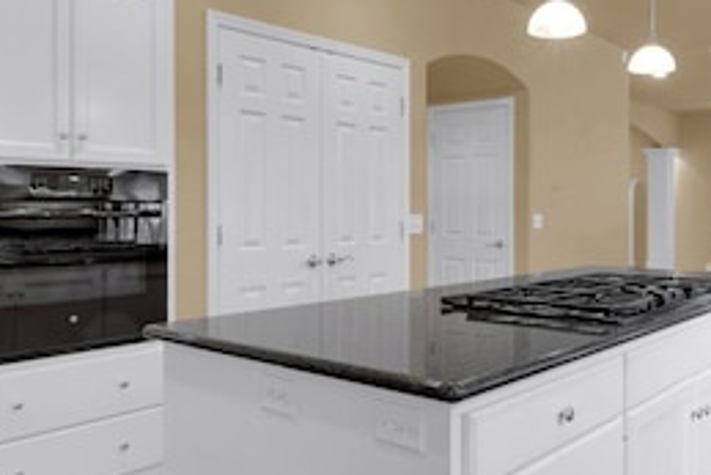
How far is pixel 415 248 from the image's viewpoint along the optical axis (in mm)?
4493

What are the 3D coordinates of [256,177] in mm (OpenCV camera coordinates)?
(-447, -306, 3713)

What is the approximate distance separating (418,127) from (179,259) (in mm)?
1724

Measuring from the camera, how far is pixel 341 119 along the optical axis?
13.3 feet

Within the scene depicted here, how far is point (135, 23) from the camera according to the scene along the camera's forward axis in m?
3.26

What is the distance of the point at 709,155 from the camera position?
10.3 metres

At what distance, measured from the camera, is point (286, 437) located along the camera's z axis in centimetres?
163

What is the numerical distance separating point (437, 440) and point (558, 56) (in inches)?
191

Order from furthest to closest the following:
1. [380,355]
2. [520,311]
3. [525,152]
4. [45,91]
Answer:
[525,152] → [45,91] → [520,311] → [380,355]

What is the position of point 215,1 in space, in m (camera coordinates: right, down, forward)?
(-0.62, -1.12, 3.56)

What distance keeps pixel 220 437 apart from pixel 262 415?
0.53ft

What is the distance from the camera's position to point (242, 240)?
12.1ft

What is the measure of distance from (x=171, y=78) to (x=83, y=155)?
52 cm

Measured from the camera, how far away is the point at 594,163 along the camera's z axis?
19.6ft

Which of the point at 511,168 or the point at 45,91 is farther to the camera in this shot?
the point at 511,168

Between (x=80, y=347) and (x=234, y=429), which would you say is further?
(x=80, y=347)

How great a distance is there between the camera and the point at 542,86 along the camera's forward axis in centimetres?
541

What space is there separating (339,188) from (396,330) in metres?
2.29

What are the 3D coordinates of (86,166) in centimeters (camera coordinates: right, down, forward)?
(-103, -30, 315)

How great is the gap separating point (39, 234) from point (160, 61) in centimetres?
88

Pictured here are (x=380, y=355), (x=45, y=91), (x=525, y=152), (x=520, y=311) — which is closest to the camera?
(x=380, y=355)

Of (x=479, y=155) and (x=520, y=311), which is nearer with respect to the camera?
(x=520, y=311)

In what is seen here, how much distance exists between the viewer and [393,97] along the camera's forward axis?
434 cm
